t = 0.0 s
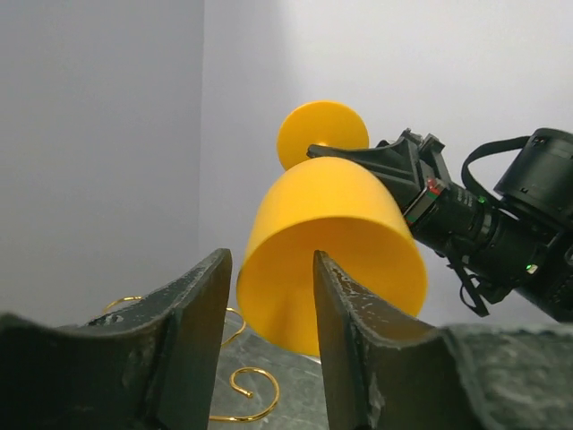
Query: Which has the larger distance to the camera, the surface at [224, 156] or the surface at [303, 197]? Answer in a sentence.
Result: In this photo, of the surface at [224, 156] and the surface at [303, 197], the more distant one is the surface at [224, 156].
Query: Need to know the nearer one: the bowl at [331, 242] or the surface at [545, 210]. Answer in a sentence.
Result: Of the bowl at [331, 242] and the surface at [545, 210], the lower depth value goes to the bowl at [331, 242].
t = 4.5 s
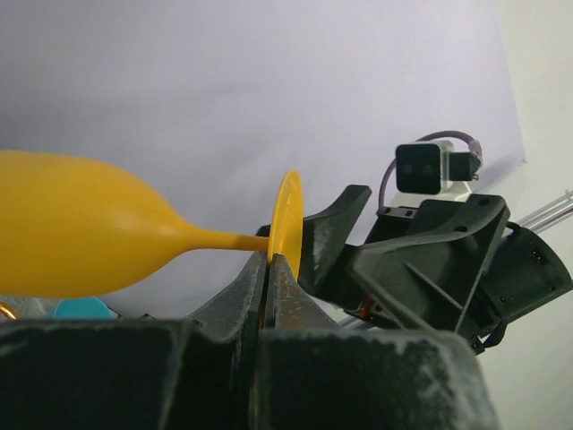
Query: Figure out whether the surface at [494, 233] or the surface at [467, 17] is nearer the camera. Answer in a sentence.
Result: From the camera's viewpoint, the closer of the surface at [467, 17] and the surface at [494, 233] is the surface at [494, 233].
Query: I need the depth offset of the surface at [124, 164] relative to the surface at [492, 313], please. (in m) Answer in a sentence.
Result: Compared with the surface at [492, 313], the surface at [124, 164] is farther from the lens by 0.287 m.
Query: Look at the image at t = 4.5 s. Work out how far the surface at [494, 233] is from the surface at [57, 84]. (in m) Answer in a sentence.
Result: The Euclidean distance from the surface at [494, 233] to the surface at [57, 84] measures 0.566 m.
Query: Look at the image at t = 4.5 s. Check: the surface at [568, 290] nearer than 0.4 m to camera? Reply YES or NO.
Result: YES
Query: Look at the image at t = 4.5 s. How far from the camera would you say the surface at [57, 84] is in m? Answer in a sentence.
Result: The range from the camera to the surface at [57, 84] is 0.491 m.
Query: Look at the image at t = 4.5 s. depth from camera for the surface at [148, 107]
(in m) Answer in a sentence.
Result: The z-distance from the camera to the surface at [148, 107] is 0.524 m.
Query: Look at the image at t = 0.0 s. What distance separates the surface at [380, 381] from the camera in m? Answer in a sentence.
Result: Relative to the camera, the surface at [380, 381] sits at a depth of 0.059 m.
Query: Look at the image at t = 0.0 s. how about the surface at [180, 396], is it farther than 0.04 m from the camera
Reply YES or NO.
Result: YES
